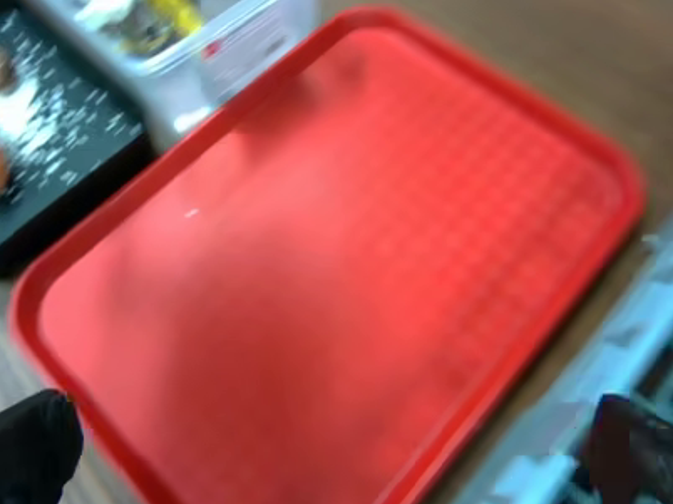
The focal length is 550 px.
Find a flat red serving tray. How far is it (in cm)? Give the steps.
Location: (352, 255)
Opposite edges: (122, 469), (560, 110)
Apparent span = sqrt((560 - 122)**2 + (469 - 110)**2) = 566 px
Actual span ~ 41.0 cm
Depth = focal length * actual span / apparent span = 550 * 41.0 / 566 = 39.8 cm
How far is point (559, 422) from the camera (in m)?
0.28
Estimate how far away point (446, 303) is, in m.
0.38
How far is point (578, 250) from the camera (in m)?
0.40
